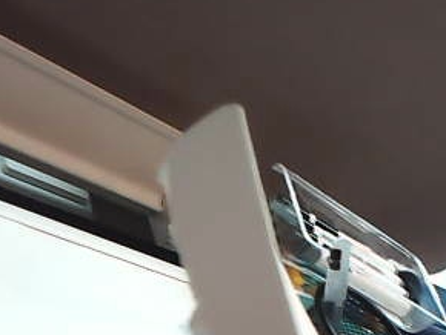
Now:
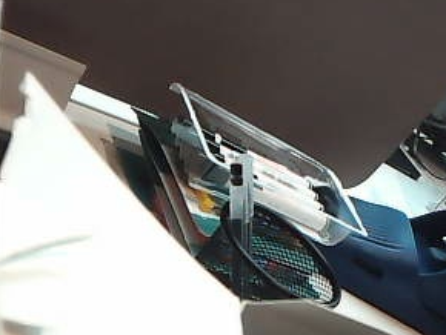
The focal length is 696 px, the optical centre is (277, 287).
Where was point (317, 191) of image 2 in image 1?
[402, 276]
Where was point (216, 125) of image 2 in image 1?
[312, 205]
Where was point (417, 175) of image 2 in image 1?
out of view
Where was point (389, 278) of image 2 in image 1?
out of view
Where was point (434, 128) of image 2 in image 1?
out of view
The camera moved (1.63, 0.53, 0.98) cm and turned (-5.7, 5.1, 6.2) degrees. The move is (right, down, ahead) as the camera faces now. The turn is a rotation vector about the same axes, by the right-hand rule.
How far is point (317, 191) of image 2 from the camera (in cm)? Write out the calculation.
Match in image 1: (402, 276)
Lens distortion: small
With the camera's turn undone = (402, 276) rotated by (5.7, -5.1, -6.2) degrees = (334, 197)
Parallax in x = 334 - 317 = 17 px
Pixels from centre = 334 - 277 = 57 px
Depth = (focal length × move right - pixels from centre × move ahead) / parallax = (696 × 1.63 - 57 × 0.98) / 17 = (1134.48 - 55.86) / 17 = 1078.62 / 17 = 63.4 cm
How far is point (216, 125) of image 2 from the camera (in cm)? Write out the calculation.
Match in image 1: (312, 205)
Lens distortion: small
With the camera's turn undone = (312, 205) rotated by (5.7, -5.1, -6.2) degrees = (237, 134)
Parallax in x = 237 - 216 = 21 px
Pixels from centre = 237 - 277 = -40 px
Depth = (focal length × move right - pixels from centre × move ahead) / parallax = (696 × 1.63 - (-40) × 0.98) / 21 = (1134.48 - (-39.2)) / 21 = 1173.68 / 21 = 55.9 cm
